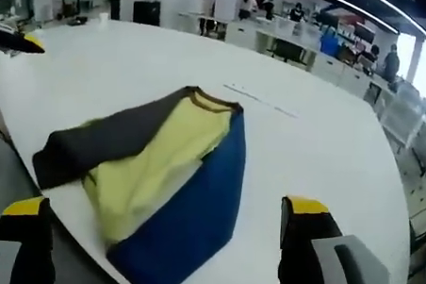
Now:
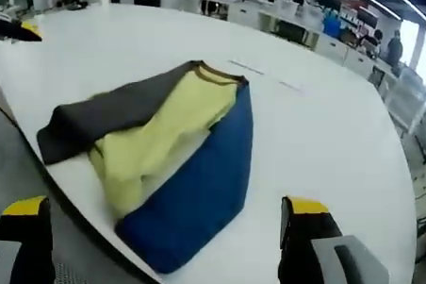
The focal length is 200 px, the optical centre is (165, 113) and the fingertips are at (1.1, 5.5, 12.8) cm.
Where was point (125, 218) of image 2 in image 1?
[118, 245]
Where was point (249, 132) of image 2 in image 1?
[241, 162]
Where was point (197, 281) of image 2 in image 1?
out of view
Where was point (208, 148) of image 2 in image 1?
[200, 178]
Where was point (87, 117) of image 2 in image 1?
[81, 144]
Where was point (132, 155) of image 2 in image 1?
[125, 184]
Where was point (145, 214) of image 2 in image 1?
[137, 242]
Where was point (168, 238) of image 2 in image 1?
[159, 265]
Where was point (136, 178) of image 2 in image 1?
[128, 207]
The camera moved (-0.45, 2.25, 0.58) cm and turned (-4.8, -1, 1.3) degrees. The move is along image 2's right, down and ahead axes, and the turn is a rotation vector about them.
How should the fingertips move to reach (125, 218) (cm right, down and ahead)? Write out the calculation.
Same point in image 1: (118, 245)
Lens distortion: too large to triangulate
Estimated depth ≈ 21.3 cm
Right of the camera ≈ -4.8 cm
Down from the camera ≈ 12.6 cm
From the fingertips = (right, down, depth) − fingertips = (-4.8, 12.6, 21.3) − (1.1, 5.5, 12.8) = (-5.9, 7.1, 8.5) cm
Would the fingertips close on that exact spot? no
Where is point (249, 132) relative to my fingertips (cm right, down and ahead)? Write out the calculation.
Same point in image 1: (241, 162)
Lens distortion: too large to triangulate
Estimated depth ≈ 33.2 cm
Right of the camera ≈ 14.8 cm
Down from the camera ≈ 3.4 cm
From the fingertips = (right, down, depth) − fingertips = (14.8, 3.4, 33.2) − (1.1, 5.5, 12.8) = (13.7, -2.1, 20.4) cm
Would the fingertips close on that exact spot? no
